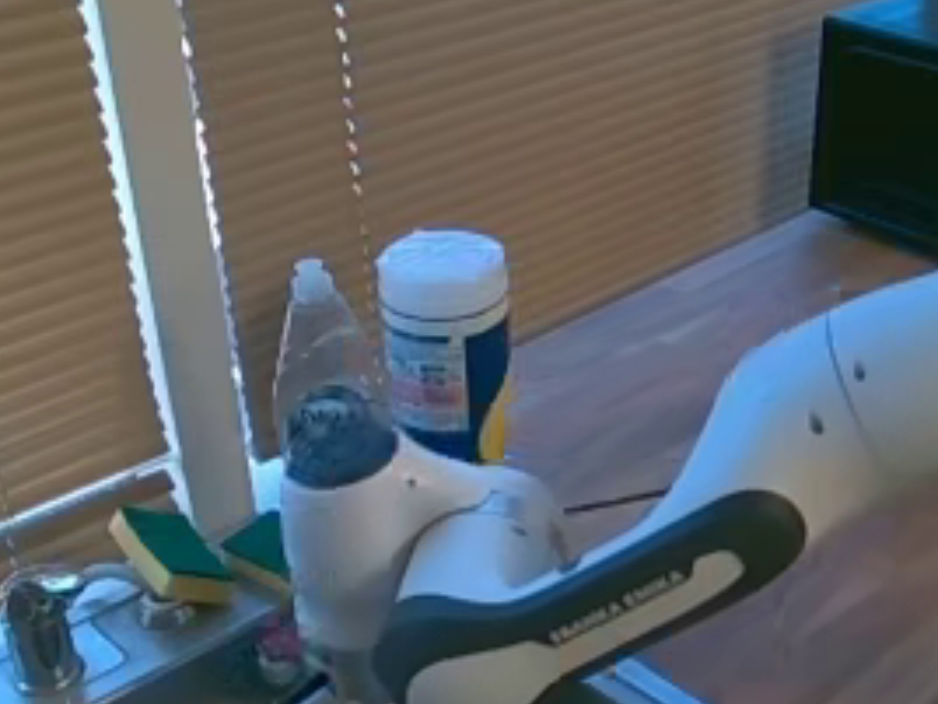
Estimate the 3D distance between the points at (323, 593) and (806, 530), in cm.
30.2
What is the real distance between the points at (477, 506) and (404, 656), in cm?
11.1
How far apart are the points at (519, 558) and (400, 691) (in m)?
0.103
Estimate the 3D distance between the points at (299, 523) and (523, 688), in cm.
17.1
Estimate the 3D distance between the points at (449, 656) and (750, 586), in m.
0.168
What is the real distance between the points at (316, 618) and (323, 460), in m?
0.113
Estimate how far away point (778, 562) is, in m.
0.746
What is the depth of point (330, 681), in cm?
91.5
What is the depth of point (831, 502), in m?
0.750
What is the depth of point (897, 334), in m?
0.725
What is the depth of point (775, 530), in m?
0.735
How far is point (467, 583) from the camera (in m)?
0.797
